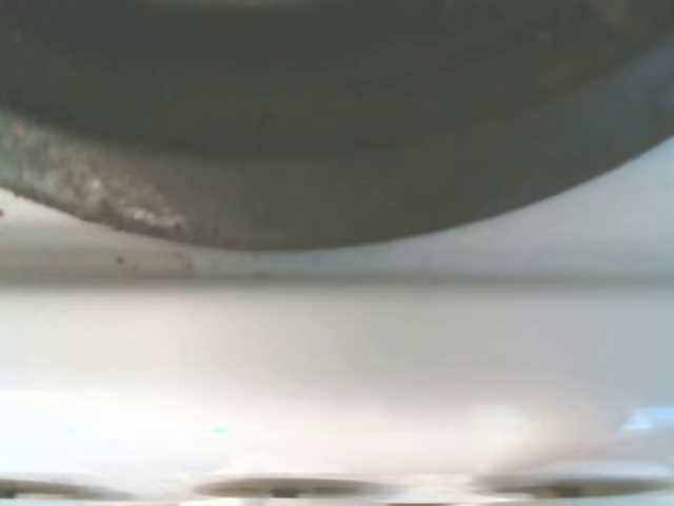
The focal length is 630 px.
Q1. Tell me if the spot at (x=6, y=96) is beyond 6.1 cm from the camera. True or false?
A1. True

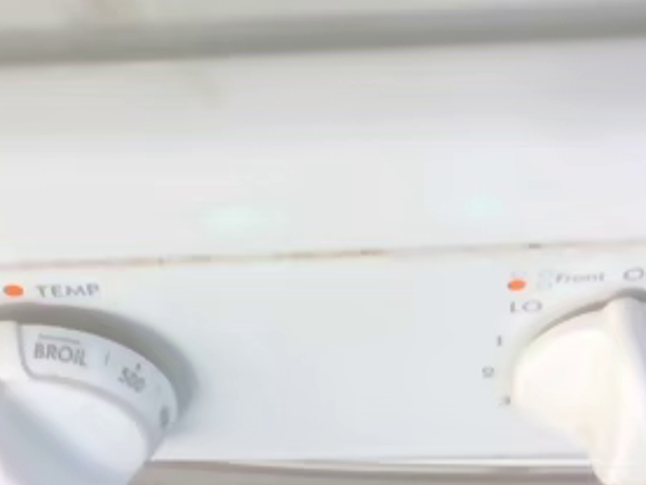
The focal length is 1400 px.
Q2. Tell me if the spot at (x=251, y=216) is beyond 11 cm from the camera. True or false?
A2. True

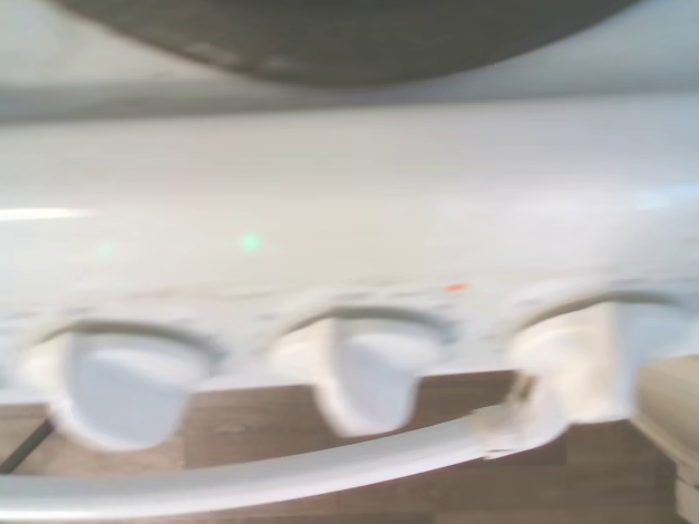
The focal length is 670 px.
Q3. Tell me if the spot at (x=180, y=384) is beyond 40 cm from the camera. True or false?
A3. False

